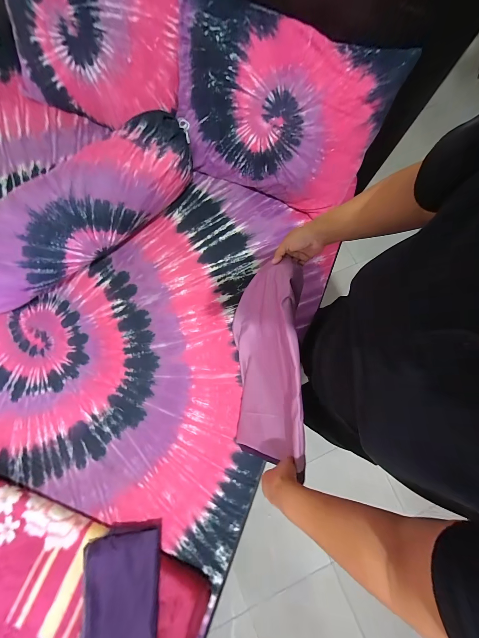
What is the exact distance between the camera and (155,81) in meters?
0.749

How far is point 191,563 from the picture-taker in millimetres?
648

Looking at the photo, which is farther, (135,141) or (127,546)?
(135,141)

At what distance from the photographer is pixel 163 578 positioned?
2.053ft

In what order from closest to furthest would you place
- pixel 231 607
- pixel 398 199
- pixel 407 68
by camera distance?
pixel 398 199, pixel 407 68, pixel 231 607

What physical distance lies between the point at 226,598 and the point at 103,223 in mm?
1686

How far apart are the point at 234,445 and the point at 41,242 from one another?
0.786 meters

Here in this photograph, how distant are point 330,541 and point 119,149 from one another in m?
0.970

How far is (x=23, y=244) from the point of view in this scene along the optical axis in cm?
66.2

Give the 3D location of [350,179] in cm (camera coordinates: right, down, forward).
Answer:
(35.2, -44.4, 77.7)

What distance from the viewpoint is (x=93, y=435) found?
0.721 metres

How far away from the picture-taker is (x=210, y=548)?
66.6 centimetres

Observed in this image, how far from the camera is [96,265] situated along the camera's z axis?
0.832 metres

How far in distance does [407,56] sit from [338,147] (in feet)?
0.773

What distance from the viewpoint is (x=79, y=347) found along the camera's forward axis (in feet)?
2.532

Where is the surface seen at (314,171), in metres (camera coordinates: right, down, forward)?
(0.224, -0.444, 0.735)

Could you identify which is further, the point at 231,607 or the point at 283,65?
the point at 231,607

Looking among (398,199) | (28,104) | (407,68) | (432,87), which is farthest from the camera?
(28,104)

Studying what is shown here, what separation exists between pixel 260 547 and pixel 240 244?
4.783 ft

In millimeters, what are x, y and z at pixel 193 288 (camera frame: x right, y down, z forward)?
(-155, -103, 817)

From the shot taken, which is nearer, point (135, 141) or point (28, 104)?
point (135, 141)

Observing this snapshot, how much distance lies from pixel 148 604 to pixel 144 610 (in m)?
0.010

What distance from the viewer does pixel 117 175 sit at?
69.5 centimetres
